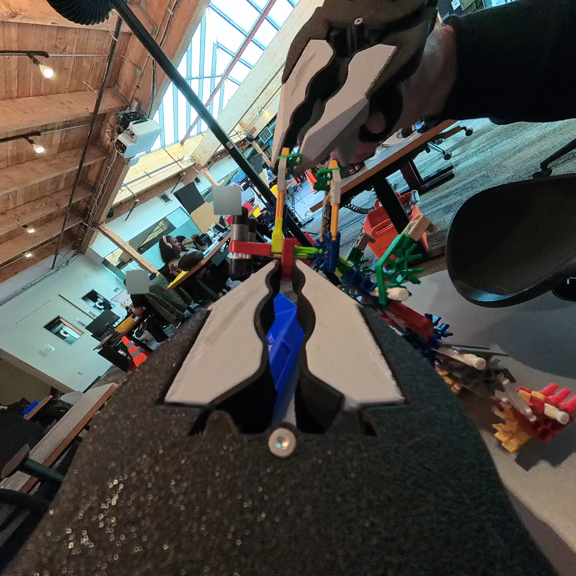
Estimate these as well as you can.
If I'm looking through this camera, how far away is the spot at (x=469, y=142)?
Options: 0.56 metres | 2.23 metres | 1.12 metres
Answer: 2.23 metres
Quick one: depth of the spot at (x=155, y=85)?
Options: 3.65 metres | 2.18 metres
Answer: 3.65 metres
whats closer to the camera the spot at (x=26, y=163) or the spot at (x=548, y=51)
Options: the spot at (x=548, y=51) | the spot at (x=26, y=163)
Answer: the spot at (x=548, y=51)
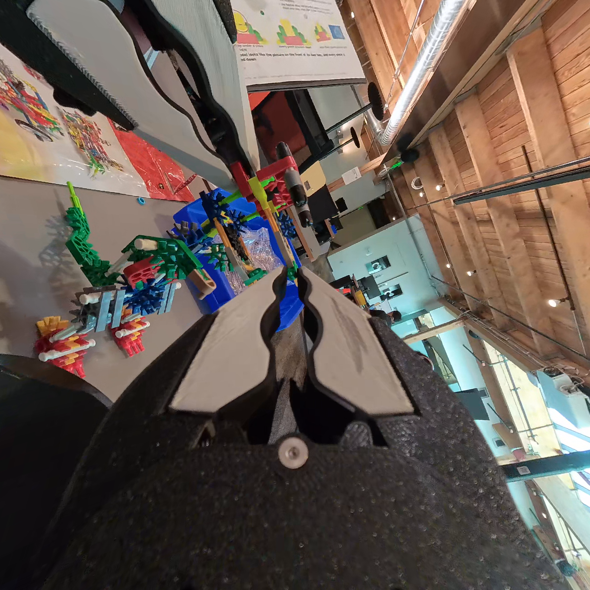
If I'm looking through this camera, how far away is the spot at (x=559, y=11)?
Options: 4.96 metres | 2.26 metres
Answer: 2.26 metres
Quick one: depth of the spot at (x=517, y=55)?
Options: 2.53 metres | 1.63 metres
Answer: 2.53 metres
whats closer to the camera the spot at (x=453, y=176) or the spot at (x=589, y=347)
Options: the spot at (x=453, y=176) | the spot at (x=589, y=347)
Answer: the spot at (x=589, y=347)
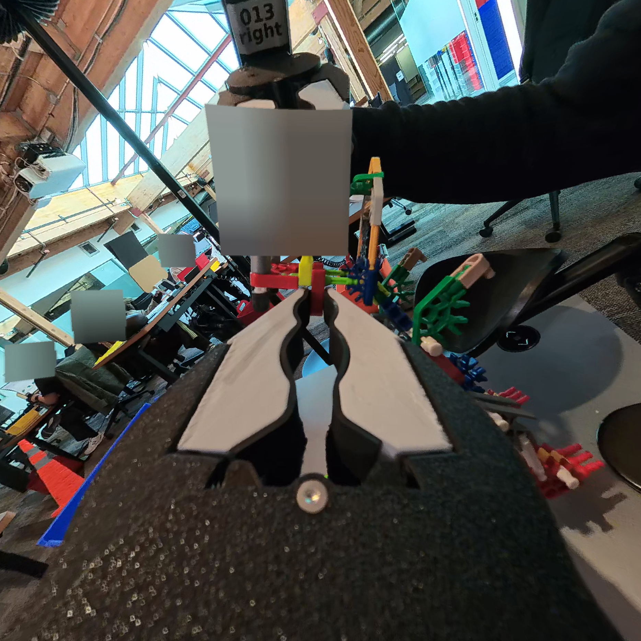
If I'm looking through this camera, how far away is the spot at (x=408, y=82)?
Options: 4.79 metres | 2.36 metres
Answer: 4.79 metres
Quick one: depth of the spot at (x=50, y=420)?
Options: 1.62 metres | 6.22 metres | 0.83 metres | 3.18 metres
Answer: 3.18 metres
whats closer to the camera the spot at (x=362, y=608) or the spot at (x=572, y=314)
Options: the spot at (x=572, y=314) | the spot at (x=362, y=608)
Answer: the spot at (x=362, y=608)
